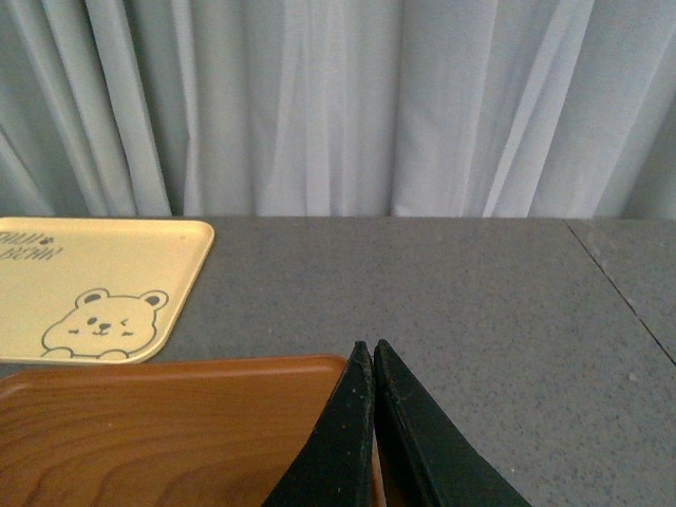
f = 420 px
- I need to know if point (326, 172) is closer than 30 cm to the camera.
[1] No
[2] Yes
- 1
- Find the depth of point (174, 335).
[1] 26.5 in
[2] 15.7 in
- 2
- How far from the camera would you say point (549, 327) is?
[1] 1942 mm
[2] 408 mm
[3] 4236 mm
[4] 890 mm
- 2
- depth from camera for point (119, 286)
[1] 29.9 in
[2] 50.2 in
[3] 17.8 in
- 3
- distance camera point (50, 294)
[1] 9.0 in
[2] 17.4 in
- 2
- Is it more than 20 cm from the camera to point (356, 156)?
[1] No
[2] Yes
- 2
